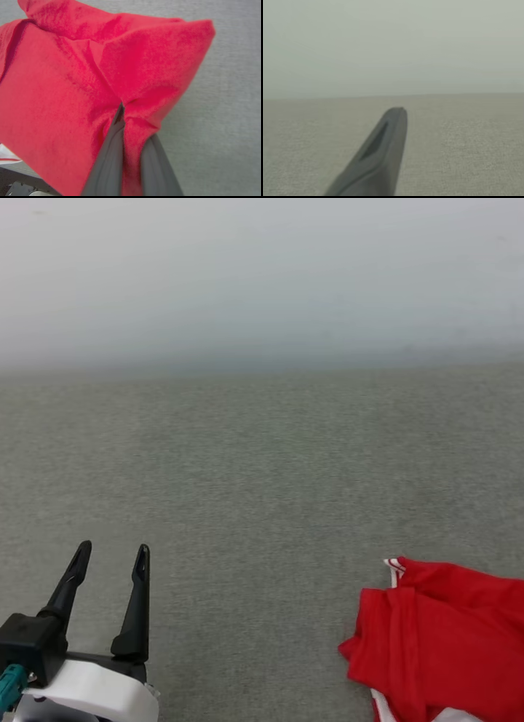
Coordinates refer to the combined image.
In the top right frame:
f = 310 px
Does the camera see the point at x=307, y=154 at a greater distance than the point at x=407, y=178?
Answer: yes
How far off is the point at x=434, y=62 from whoever took this picture? [cm]
Answer: 64.1 cm
Depth order question: does the point at x=266, y=185 come after the point at x=395, y=3 going away from the camera?
Answer: no
The point at x=484, y=8 is less than 30 cm from camera, true?
Answer: no
From the viewpoint of this shot, is the point at x=456, y=191 under 20 cm away?
Answer: no
